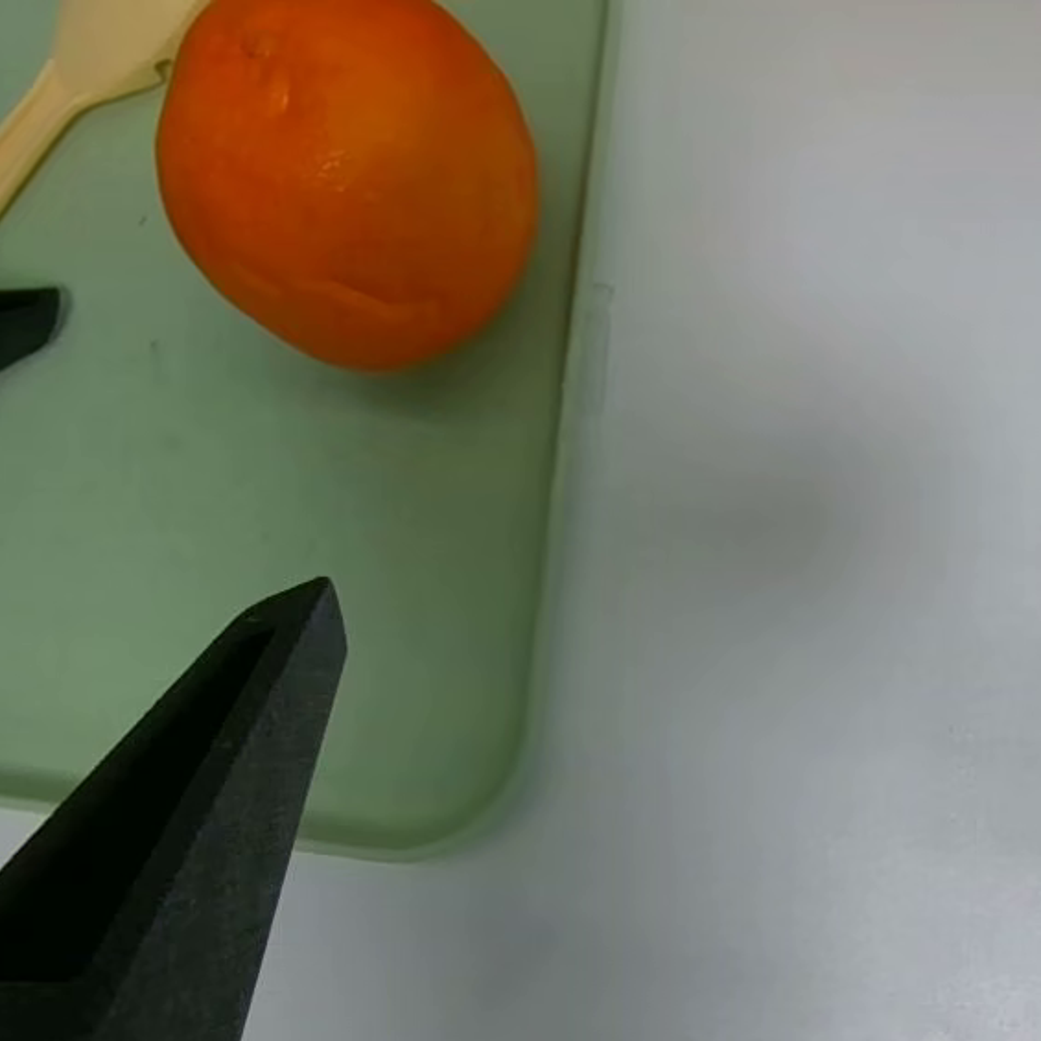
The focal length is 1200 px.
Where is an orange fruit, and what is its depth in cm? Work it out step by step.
Pixel: (341, 126)
Edge pixels: (161, 185), (537, 185)
Apparent size = 537 - 161 = 376 px
True size ≈ 7.2 cm
Depth = focal length * true size / apparent size = 1200 * 7.2 / 376 = 23.0 cm
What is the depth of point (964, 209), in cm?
27.9
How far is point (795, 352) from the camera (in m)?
0.282
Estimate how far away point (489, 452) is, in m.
0.286
